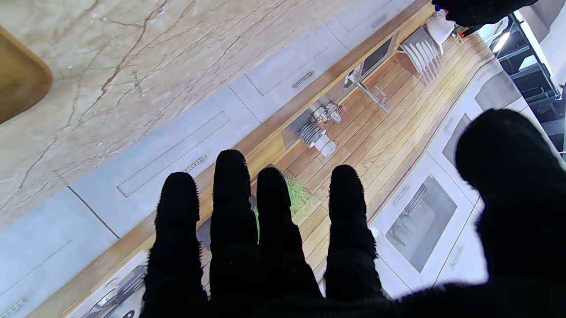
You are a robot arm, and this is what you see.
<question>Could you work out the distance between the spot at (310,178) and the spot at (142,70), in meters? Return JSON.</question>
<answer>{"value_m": 0.385}</answer>
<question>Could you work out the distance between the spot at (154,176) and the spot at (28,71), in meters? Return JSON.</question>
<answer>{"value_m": 0.322}</answer>
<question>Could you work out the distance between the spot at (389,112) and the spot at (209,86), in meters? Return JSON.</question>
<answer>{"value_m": 0.472}</answer>
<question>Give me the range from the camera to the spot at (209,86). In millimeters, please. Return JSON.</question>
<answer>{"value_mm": 457}</answer>
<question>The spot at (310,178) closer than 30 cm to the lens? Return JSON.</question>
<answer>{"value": false}</answer>
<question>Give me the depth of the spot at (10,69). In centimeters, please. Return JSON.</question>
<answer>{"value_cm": 15.1}</answer>
